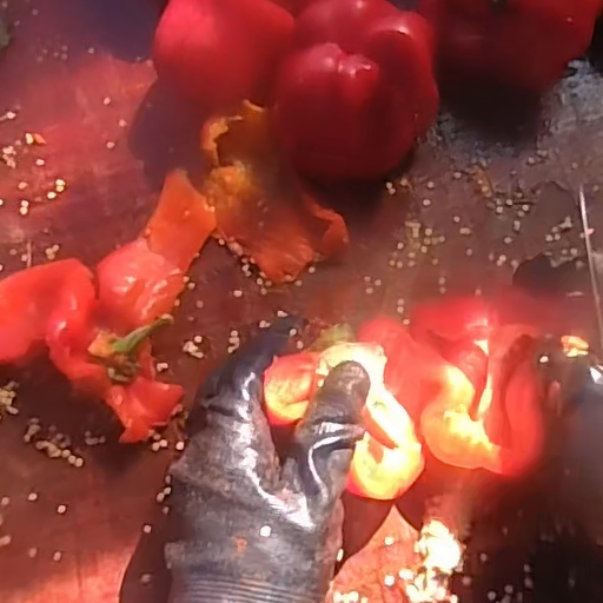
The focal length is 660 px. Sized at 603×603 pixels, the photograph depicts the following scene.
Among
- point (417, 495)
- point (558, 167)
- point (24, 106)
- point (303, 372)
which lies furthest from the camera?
point (24, 106)

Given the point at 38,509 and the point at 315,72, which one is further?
the point at 38,509

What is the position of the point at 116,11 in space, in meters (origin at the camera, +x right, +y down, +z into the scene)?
(-0.144, -0.228, 0.522)

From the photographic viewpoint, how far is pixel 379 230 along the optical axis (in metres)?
0.39

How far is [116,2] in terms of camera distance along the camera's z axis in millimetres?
522

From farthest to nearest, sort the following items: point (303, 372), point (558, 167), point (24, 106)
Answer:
1. point (24, 106)
2. point (558, 167)
3. point (303, 372)

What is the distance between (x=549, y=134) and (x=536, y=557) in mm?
242

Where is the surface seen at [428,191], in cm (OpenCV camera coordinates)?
(7.7, -6.7, 39.5)

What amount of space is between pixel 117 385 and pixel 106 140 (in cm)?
16.7

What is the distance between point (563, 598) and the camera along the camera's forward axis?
0.33m

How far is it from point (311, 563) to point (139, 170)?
10.51 inches

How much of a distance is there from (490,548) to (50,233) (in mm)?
311

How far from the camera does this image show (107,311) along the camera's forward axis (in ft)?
1.25

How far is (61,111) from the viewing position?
0.45 metres

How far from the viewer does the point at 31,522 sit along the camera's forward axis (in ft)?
1.23

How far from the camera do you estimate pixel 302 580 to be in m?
0.27

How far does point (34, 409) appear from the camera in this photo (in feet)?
1.29

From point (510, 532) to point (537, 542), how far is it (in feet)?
0.05

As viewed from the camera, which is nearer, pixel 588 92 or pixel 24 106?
pixel 588 92

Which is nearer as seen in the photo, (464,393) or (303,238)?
(464,393)

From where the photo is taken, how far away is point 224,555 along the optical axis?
0.27 m

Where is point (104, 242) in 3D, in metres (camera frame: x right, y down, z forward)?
(-0.118, -0.037, 0.415)

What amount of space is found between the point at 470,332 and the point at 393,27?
0.17 m
